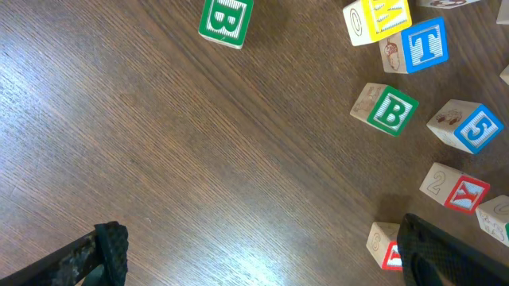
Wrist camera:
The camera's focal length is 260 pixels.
The forward offset of the block seen at 465,125 from the gripper's fingertips along the approach axis is 113 mm.
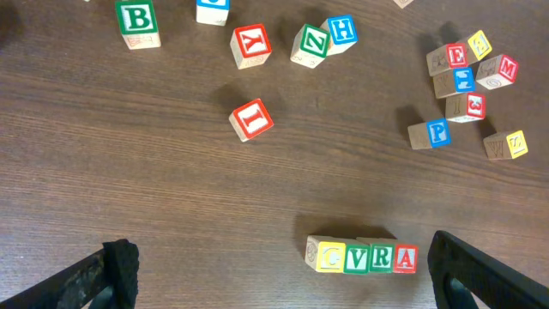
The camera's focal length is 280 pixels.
The forward offset of the yellow block seen at 515,138 from the gripper's fingertips along the approach axis is 265 mm.
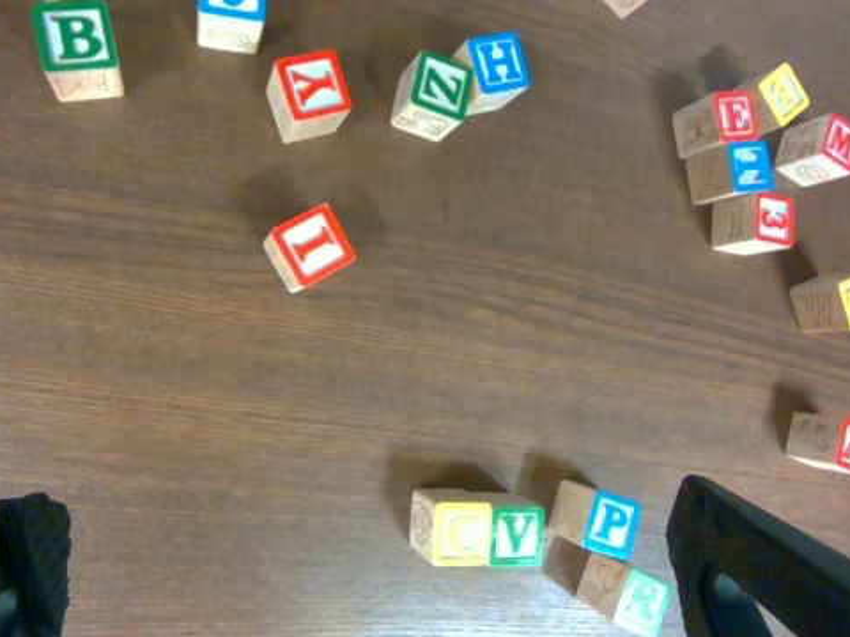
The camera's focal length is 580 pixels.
The forward offset of the yellow block seen at 781,89 from the gripper's fingertips along the approach axis is 310 mm.
